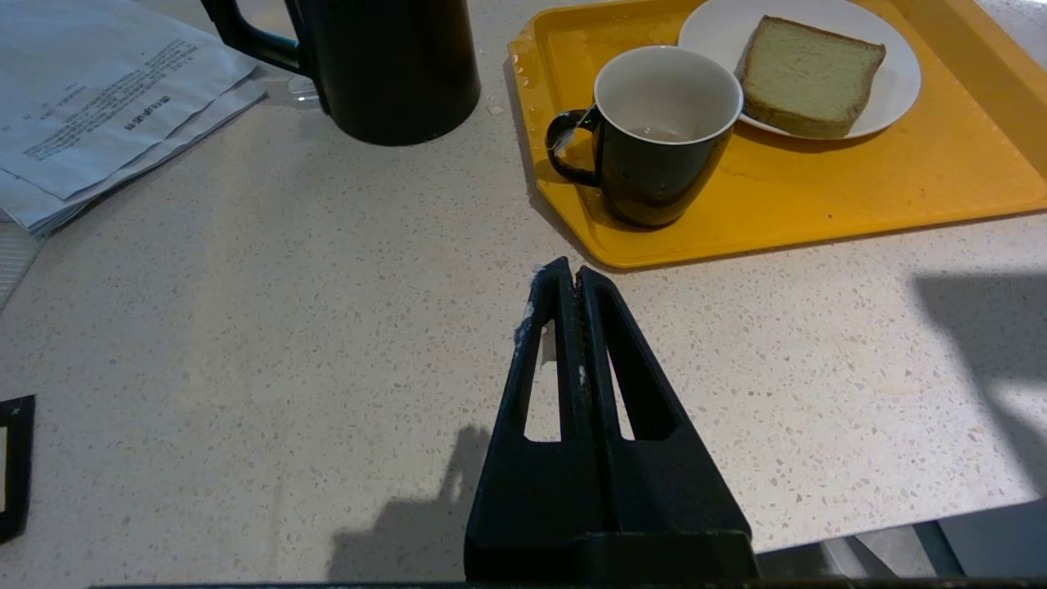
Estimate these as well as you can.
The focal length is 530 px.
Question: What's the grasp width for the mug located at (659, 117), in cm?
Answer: 9.2 cm

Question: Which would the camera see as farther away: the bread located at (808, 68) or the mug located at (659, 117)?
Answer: The bread

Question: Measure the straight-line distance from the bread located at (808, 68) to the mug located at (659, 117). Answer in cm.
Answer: 17.0 cm

